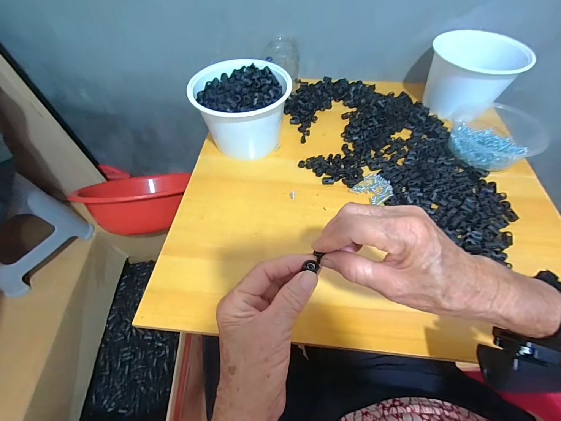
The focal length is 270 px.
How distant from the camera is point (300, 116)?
1.817 feet

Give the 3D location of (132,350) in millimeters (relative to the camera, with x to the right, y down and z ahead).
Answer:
(-386, 364, 694)

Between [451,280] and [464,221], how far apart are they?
0.266 meters

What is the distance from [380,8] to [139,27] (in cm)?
55.1

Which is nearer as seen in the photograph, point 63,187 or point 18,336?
point 18,336

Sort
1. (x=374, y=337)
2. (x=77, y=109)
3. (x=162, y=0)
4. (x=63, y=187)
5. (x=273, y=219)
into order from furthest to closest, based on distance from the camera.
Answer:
(x=63, y=187)
(x=77, y=109)
(x=162, y=0)
(x=273, y=219)
(x=374, y=337)

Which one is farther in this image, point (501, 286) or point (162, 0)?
point (162, 0)

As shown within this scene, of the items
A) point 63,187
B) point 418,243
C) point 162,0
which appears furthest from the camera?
point 63,187

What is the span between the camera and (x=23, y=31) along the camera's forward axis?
634mm

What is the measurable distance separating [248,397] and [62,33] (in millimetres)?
871

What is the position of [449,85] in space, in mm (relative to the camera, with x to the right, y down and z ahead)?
(324, -240, 513)

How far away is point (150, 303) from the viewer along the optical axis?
33.9 centimetres

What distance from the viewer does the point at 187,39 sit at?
0.645 meters

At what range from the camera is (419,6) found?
1.789 ft

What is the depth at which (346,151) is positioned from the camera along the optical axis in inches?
19.53

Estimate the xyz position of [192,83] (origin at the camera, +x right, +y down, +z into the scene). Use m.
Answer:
(-0.143, -0.207, 0.436)

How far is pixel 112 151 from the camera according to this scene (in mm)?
943

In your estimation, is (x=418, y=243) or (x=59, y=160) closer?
(x=418, y=243)

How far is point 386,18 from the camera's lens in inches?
23.10

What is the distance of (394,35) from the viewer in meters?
0.592

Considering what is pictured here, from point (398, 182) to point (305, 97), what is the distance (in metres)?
0.268

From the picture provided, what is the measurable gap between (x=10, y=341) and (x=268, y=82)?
3.420 ft

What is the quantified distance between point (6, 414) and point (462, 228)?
3.744 feet
